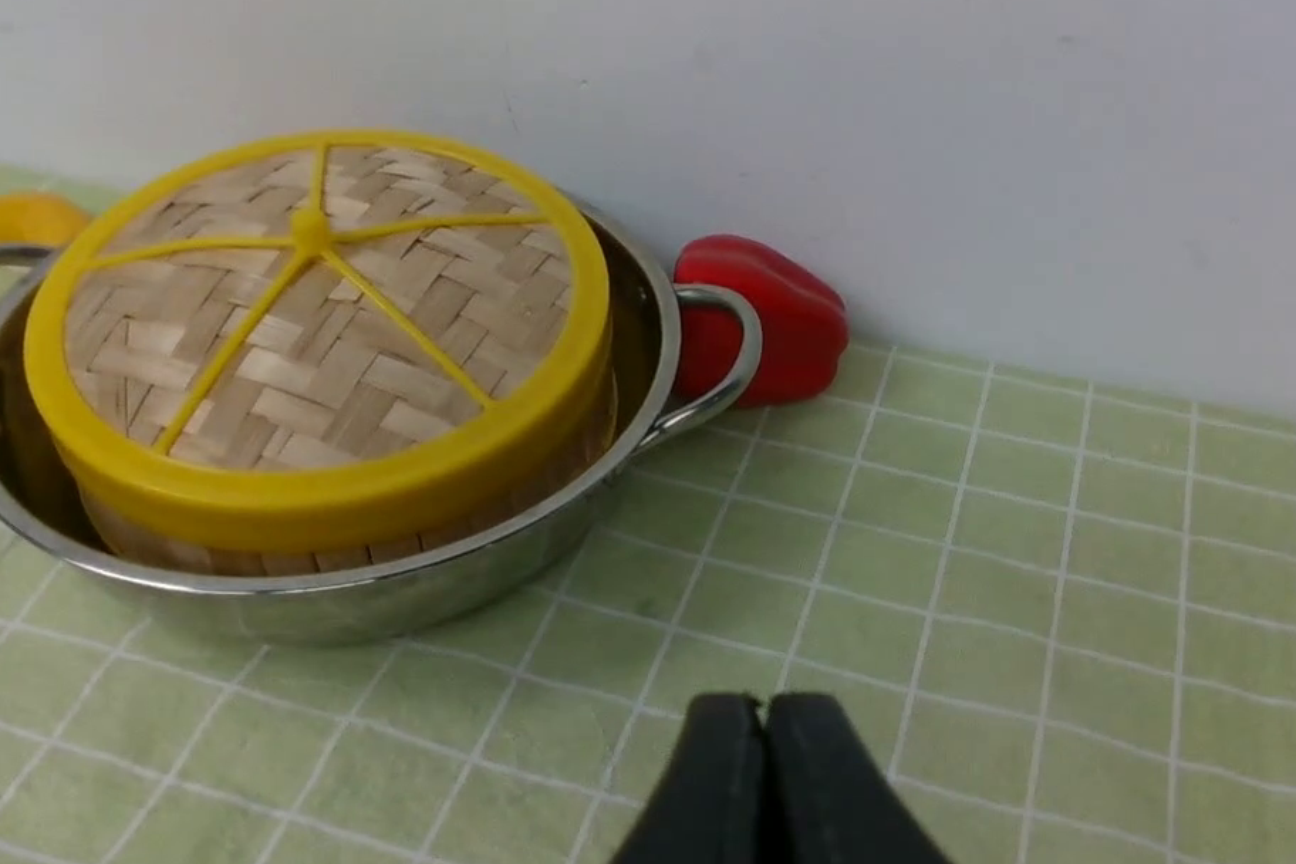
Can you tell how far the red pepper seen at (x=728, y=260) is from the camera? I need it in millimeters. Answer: 568
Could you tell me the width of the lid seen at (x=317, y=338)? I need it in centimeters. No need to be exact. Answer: 21
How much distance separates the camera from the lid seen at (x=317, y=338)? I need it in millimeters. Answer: 473
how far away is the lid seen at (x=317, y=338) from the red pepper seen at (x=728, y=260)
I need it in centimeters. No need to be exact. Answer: 18
